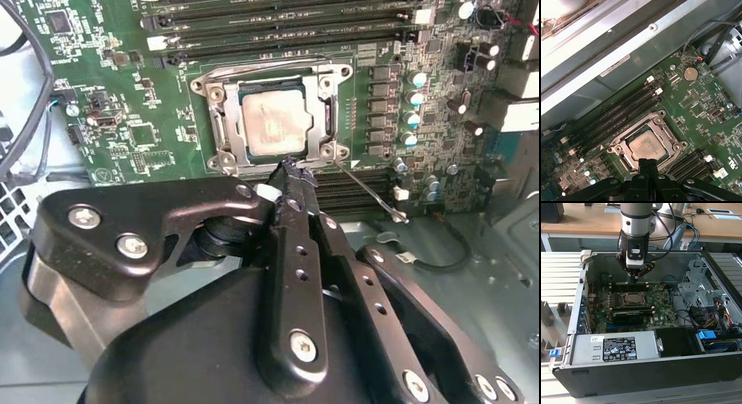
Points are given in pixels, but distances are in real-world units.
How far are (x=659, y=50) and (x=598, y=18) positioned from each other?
15.2cm

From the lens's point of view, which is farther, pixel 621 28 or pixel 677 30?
pixel 677 30

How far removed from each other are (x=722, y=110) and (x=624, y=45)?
0.189 metres

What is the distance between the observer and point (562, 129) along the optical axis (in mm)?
236

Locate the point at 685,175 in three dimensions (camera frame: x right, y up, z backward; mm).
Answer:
(63, -108, -238)

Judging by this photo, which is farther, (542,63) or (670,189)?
(542,63)

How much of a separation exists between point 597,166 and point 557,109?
120mm

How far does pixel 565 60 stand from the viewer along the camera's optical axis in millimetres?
96

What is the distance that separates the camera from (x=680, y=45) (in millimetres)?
234

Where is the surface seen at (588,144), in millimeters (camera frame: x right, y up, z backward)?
(-78, -65, -241)

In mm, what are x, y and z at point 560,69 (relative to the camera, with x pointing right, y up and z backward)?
(-47, 18, -96)

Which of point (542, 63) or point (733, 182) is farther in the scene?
point (542, 63)

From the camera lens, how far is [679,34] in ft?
0.597

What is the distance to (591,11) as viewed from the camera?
0.902ft

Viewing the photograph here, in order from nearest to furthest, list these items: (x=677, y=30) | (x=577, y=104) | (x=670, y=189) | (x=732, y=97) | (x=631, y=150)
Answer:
1. (x=670, y=189)
2. (x=677, y=30)
3. (x=577, y=104)
4. (x=631, y=150)
5. (x=732, y=97)

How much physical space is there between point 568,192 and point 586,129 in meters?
0.097

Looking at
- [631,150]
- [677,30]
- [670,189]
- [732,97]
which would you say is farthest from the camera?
[732,97]

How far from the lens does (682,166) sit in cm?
24.0

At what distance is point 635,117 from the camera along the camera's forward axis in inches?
9.53

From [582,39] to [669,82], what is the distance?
161 mm

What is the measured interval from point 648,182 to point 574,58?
9.0cm

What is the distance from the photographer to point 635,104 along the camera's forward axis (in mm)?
243

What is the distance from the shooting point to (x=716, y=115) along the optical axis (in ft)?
0.764
